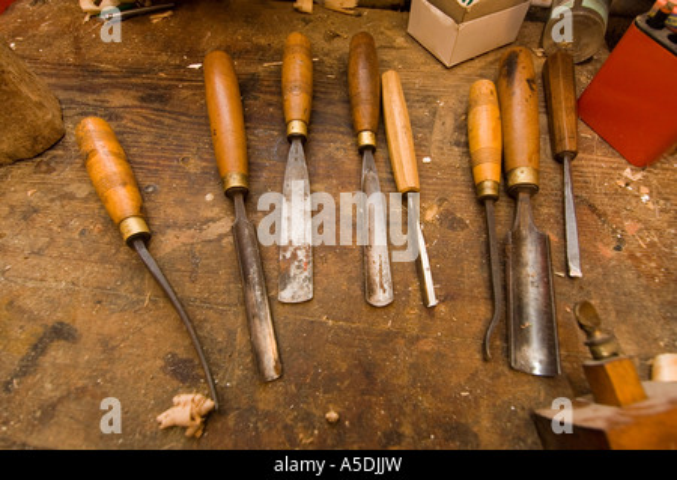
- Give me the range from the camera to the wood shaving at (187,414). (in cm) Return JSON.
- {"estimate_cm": 31.5}
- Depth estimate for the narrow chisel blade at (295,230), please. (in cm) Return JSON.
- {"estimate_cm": 38.5}
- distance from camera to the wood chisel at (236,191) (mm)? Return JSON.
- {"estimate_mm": 395}
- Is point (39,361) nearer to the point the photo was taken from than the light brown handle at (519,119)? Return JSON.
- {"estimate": true}
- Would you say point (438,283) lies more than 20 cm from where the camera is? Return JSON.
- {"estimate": true}
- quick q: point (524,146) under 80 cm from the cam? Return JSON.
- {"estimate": true}
